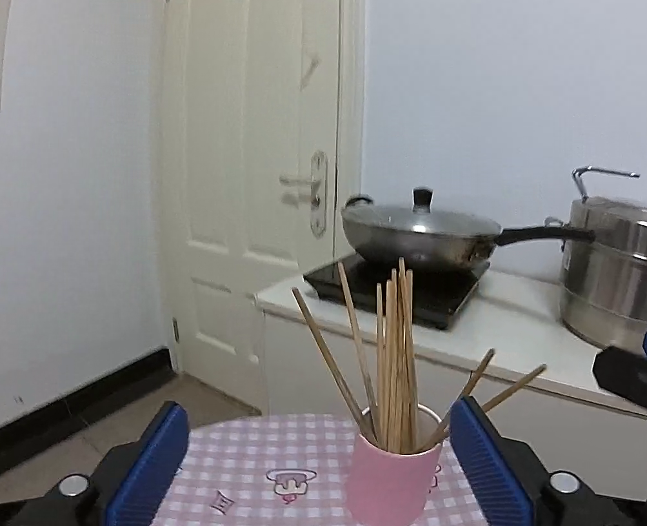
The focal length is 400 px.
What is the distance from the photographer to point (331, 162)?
3.702 feet

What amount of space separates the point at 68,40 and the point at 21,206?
0.669 m

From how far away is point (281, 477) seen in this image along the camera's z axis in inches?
15.36

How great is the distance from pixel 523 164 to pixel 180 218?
128.3 cm

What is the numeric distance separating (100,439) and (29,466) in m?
0.340

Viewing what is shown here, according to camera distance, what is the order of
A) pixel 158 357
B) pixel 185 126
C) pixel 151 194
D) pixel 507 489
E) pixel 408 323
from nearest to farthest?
1. pixel 507 489
2. pixel 408 323
3. pixel 185 126
4. pixel 151 194
5. pixel 158 357

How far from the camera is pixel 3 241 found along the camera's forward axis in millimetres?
1099

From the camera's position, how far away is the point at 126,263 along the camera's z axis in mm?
1597

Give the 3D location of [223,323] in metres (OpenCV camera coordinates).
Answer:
(-0.404, 0.238, 1.566)

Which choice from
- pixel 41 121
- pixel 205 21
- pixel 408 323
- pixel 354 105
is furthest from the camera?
pixel 205 21

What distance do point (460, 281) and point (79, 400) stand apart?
1.591 meters

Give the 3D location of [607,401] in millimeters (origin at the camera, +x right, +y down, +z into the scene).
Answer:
(389, 179, 419)

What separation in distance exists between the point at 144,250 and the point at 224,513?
1.532 meters

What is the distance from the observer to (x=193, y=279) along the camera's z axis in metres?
1.613

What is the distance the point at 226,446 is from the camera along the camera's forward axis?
435mm

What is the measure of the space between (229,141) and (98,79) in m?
0.654

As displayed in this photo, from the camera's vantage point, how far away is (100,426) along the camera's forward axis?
1.376 m

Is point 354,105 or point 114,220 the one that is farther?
point 114,220

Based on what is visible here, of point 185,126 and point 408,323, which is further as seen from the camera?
point 185,126

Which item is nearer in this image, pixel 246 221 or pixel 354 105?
pixel 354 105

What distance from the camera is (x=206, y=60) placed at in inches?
51.69

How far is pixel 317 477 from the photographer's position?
39.3cm

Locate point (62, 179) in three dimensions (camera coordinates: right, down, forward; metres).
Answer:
(-0.993, -0.341, 1.275)
